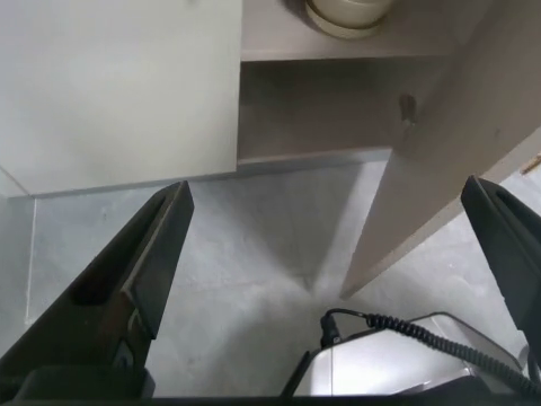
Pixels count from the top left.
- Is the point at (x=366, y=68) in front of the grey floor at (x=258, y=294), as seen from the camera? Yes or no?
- No
